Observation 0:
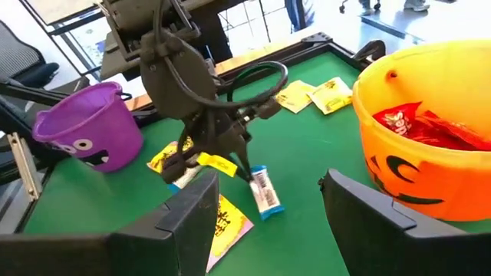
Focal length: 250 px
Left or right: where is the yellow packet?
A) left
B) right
B)
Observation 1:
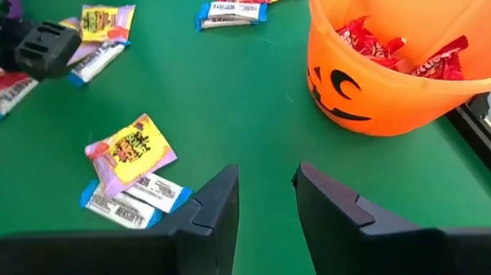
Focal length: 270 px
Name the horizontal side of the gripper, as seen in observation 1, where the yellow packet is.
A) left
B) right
A)
